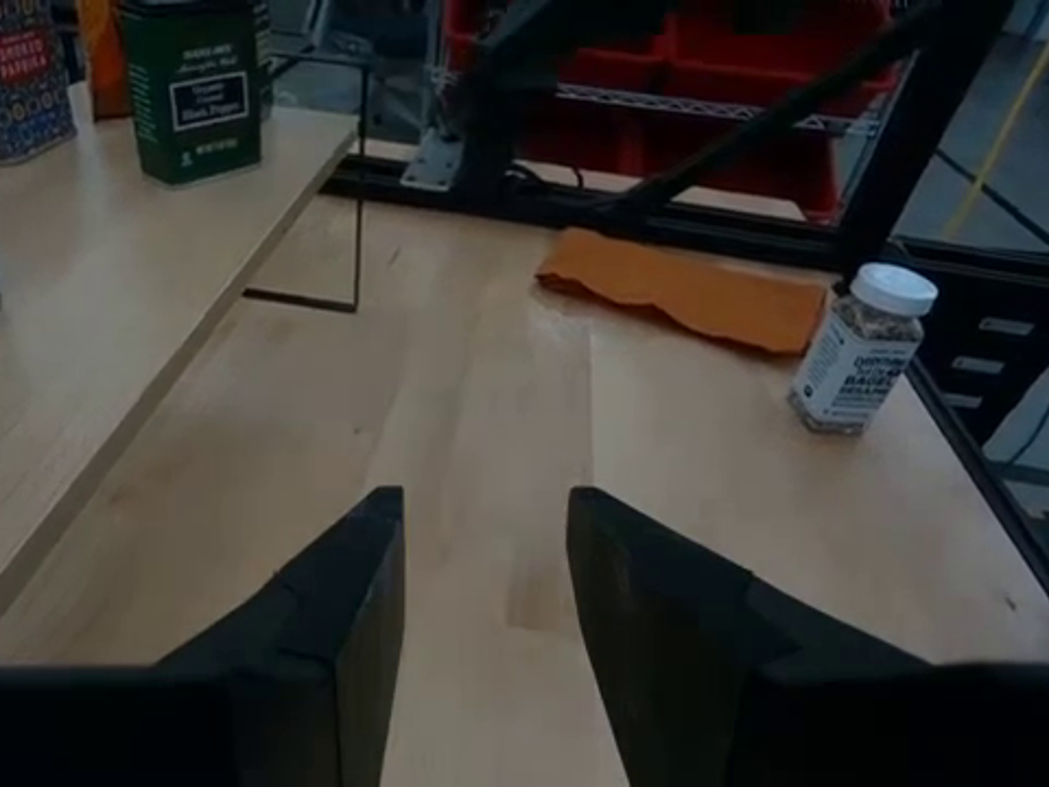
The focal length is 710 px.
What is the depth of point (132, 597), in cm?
33.5
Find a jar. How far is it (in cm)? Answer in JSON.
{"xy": [868, 337], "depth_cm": 43.8}
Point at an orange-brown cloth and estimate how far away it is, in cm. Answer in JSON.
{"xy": [741, 307], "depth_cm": 60.1}
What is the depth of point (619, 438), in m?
0.46
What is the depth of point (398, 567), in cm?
9.1
